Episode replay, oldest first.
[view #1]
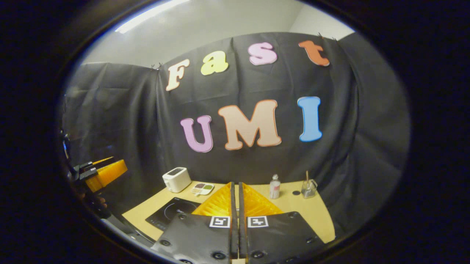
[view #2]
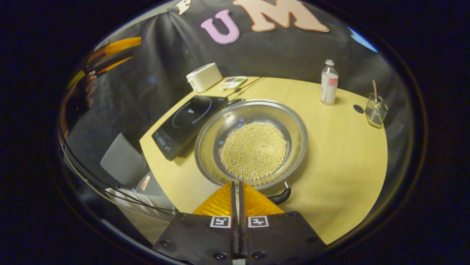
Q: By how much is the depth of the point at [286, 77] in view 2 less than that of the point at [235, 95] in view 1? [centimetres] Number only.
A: 17.8
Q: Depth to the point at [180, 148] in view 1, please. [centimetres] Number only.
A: 93.1
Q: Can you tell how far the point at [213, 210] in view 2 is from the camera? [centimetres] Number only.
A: 8.1
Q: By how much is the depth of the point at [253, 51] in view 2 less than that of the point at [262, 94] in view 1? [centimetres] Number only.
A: 20.1
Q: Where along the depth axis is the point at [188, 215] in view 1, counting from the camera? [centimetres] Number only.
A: 6.2
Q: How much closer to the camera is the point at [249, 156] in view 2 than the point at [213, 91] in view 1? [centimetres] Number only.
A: 46.5
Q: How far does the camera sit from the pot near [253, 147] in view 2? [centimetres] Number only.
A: 30.4
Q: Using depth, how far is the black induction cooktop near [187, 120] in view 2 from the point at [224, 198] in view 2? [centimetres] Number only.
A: 38.9
